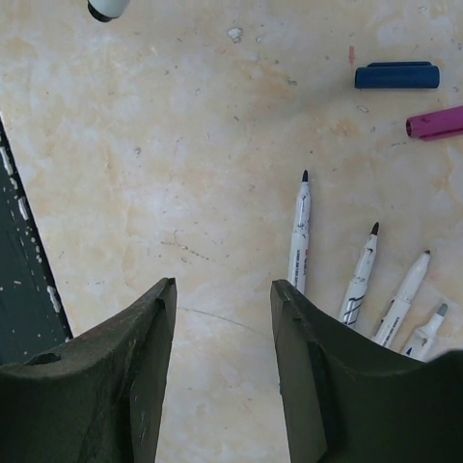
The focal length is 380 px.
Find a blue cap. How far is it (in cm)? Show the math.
Position in the image: (418, 74)
Edge pixels: (355, 75), (439, 75)
Size in the image = 439 - 355 = 84 px
True size: about 4.2 cm
Distance = focal length * true size / size in the image = 380 * 4.2 / 84 = 19.0 cm
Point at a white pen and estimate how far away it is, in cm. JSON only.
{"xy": [400, 304], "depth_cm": 21.1}
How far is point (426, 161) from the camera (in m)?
0.21
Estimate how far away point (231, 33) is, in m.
0.22
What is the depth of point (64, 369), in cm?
6.4
